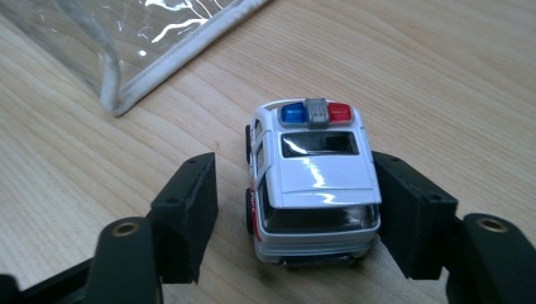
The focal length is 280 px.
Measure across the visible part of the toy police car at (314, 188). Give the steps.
Actual size ~ 5.3 cm
Edge pixels: (314, 99), (314, 265)
Apparent size = 265 - 99 = 166 px
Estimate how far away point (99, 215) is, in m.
0.105
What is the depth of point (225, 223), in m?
0.104
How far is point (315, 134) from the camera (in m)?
0.078
